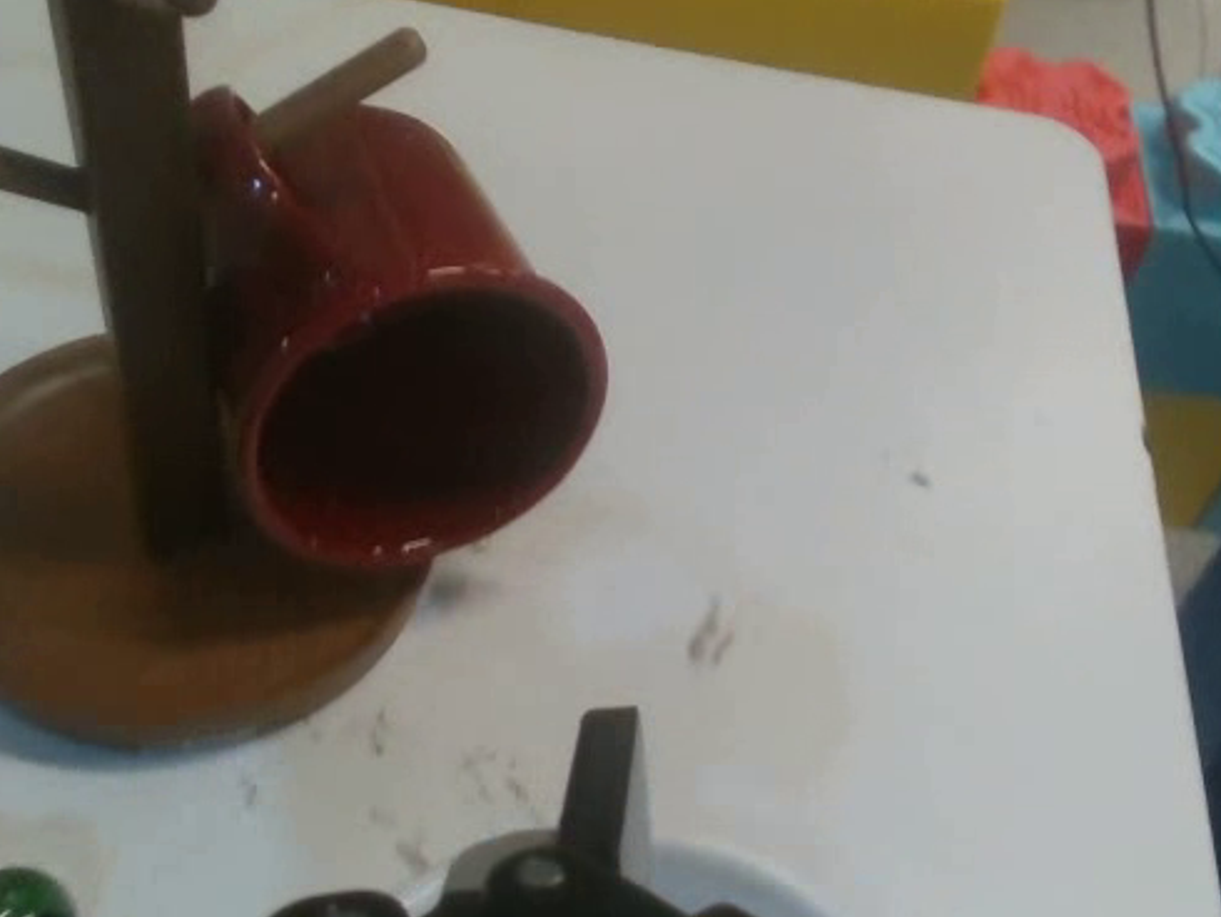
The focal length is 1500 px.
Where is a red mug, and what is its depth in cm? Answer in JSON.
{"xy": [409, 380], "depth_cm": 46.9}
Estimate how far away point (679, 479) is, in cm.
50.8
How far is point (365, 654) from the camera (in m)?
0.43
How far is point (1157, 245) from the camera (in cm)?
107.2
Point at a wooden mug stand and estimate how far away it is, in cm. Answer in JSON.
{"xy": [83, 559], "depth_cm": 43.6}
